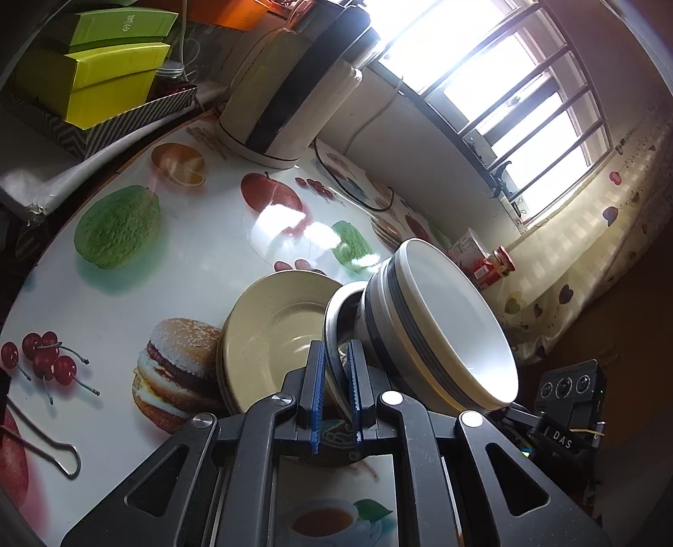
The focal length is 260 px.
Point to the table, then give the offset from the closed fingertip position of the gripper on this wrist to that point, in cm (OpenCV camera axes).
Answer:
(177, 269), offset (-12.0, -4.4, 4.1)

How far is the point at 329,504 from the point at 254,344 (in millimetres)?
135

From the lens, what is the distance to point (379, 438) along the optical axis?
0.065 metres

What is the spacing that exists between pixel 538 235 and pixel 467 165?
30.9 centimetres

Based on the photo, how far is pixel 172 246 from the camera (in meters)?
0.177

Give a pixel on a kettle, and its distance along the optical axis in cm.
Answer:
[290,101], 20.3 cm

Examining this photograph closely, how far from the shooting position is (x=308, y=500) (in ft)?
0.443

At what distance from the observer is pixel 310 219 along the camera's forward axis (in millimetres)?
314

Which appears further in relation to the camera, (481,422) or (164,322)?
(164,322)

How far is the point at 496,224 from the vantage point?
695 millimetres

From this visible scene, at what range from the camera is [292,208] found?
0.992 ft

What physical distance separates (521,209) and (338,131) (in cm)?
64.9

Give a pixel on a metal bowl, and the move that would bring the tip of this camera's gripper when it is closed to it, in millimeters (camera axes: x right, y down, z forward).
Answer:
(339, 320), offset (2, -15, 1)

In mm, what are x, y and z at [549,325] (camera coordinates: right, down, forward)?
(724, 143, 643)

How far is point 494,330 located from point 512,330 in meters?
0.721

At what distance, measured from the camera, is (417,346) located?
0.097 meters

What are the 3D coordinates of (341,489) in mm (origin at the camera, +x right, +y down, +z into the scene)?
(5, 161, 154)

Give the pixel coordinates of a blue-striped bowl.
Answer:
(438,324)

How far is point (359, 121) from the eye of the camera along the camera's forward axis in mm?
505

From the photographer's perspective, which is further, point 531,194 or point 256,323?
point 531,194

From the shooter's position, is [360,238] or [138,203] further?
[360,238]
